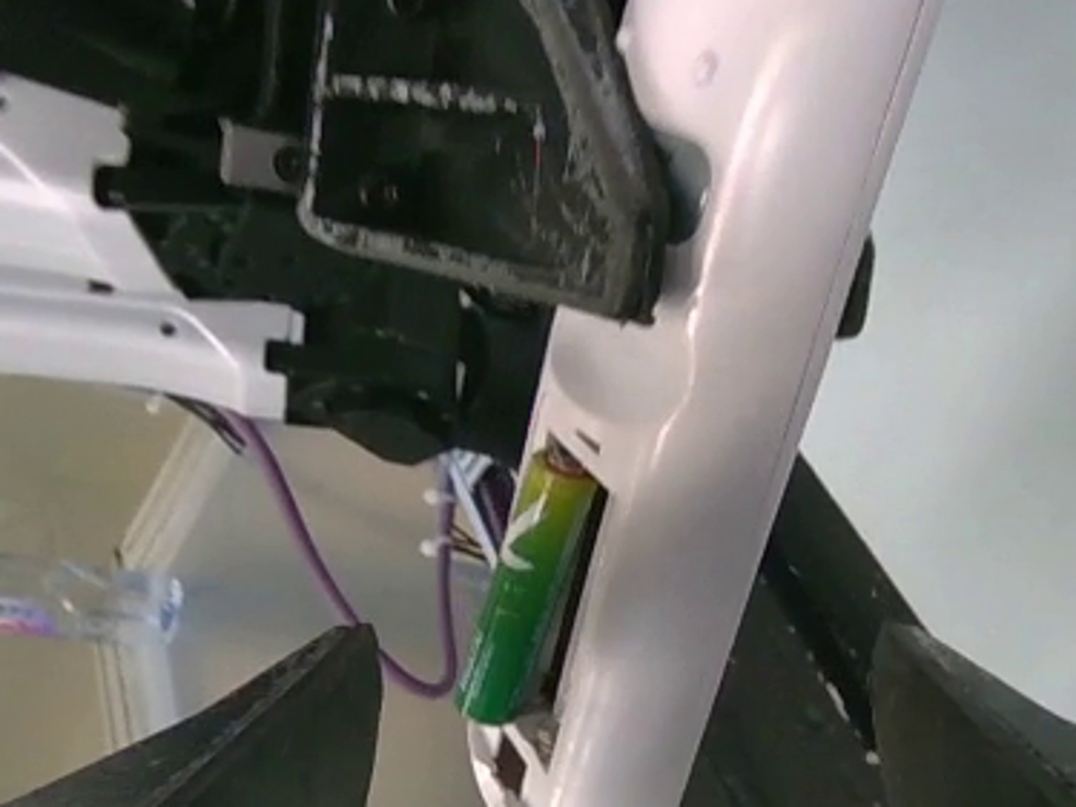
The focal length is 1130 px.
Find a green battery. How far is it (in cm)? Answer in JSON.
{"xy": [535, 575], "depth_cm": 15.8}
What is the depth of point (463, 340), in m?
0.452
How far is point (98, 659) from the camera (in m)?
0.903
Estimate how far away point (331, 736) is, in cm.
12.7
